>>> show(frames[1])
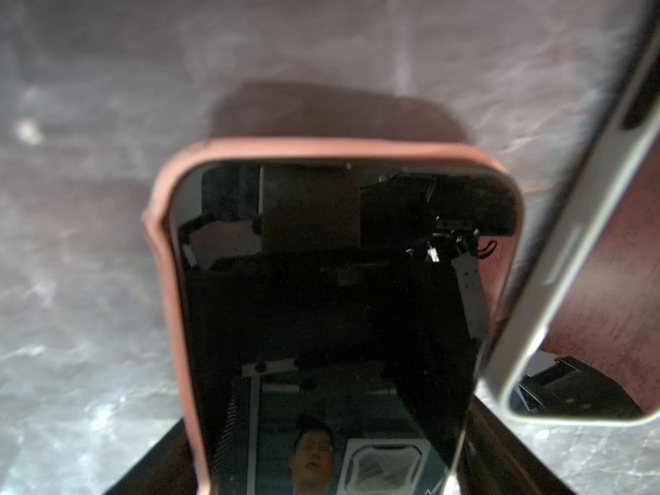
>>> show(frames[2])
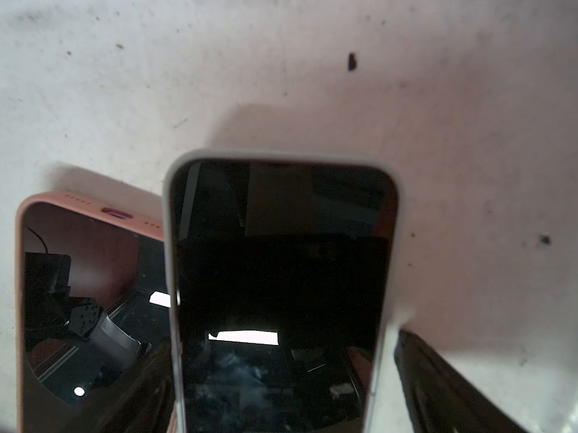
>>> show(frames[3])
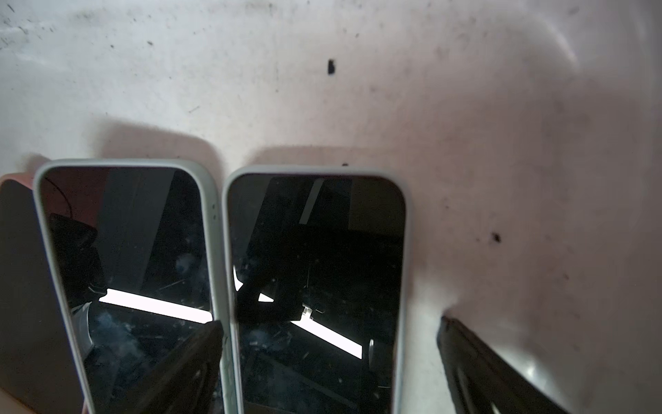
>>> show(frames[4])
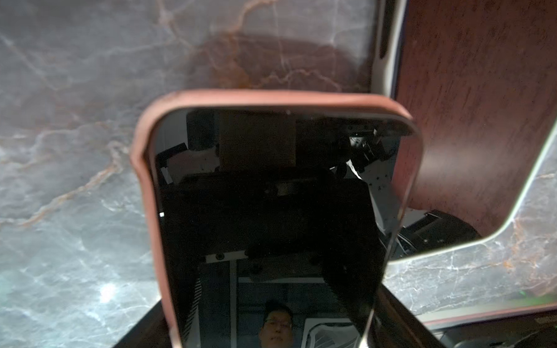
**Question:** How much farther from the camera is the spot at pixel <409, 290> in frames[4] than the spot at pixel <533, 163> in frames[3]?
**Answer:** 2.5 inches

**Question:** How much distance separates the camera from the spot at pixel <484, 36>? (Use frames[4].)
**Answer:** ~2.6 inches

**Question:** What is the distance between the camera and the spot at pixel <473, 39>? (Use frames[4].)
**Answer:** ~2.6 inches

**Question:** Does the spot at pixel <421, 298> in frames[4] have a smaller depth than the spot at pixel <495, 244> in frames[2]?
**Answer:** no

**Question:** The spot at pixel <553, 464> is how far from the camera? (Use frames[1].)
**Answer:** ~5.0 inches

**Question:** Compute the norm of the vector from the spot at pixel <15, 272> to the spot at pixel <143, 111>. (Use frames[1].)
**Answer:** ~2.0 inches

